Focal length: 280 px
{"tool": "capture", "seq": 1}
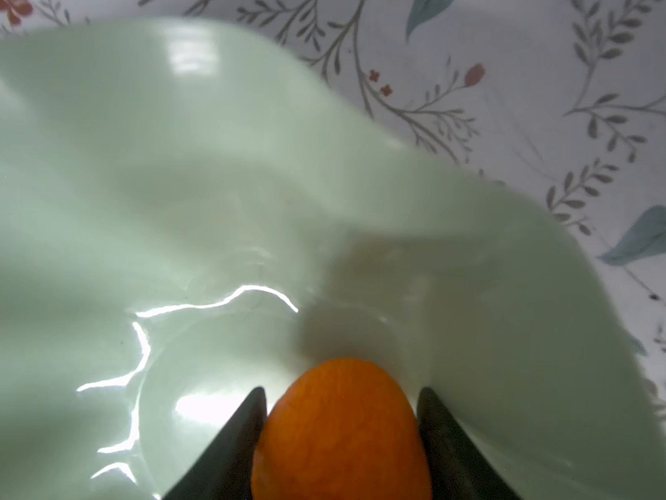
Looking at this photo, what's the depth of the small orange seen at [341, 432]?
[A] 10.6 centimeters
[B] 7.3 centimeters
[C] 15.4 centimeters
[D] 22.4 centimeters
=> B
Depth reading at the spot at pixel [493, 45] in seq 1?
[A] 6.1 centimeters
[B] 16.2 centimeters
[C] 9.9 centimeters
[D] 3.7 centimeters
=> C
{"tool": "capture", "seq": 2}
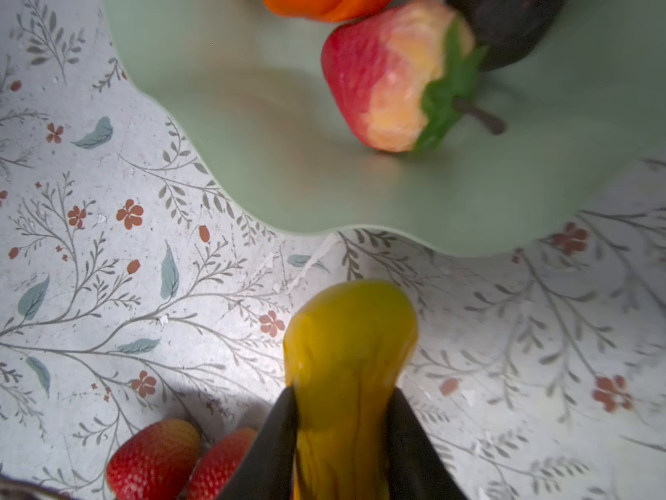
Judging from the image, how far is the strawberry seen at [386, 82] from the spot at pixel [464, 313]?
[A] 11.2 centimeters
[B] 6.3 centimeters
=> A
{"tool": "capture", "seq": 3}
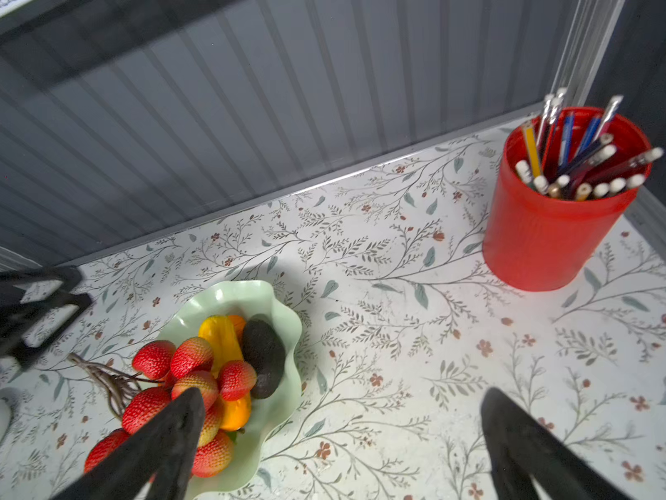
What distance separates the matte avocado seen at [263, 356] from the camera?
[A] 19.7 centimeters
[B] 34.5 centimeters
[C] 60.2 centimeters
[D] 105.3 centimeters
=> B
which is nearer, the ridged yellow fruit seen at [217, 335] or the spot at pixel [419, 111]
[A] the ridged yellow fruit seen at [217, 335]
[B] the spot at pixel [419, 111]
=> A
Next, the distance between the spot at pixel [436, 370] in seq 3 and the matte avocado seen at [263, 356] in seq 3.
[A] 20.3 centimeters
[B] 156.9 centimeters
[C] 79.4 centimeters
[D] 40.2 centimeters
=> A
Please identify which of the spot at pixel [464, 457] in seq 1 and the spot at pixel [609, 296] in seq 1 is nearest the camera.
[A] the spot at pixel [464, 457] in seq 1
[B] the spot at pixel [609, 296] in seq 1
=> A
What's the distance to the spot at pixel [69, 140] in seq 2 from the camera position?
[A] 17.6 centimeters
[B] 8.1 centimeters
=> A
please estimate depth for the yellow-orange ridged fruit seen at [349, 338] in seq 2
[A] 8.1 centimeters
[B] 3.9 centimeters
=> A
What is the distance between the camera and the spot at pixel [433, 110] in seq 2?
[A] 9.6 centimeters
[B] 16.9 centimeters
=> A
